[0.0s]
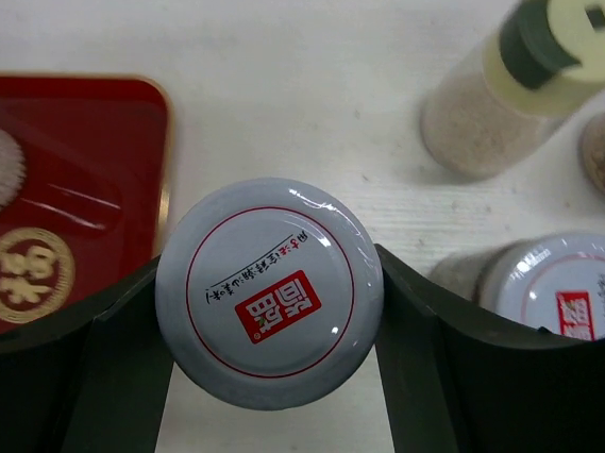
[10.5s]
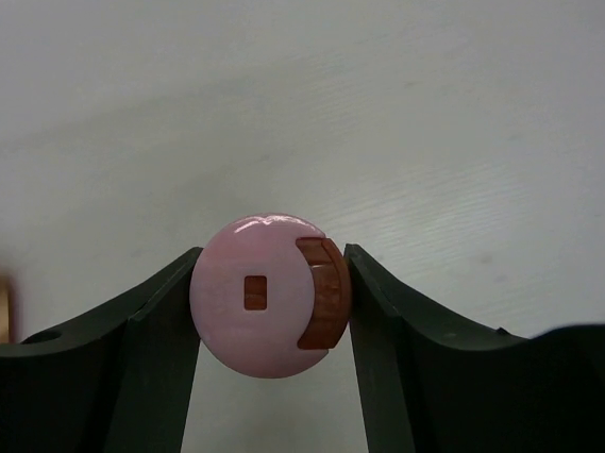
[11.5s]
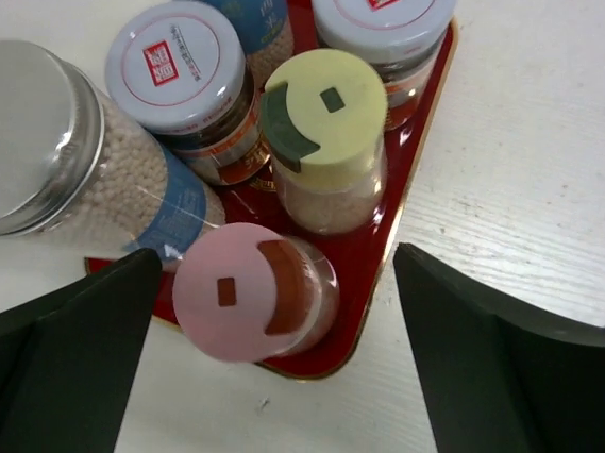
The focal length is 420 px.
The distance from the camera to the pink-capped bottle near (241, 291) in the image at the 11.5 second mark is 0.13 m.
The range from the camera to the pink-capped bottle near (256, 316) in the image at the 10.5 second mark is 0.11 m.
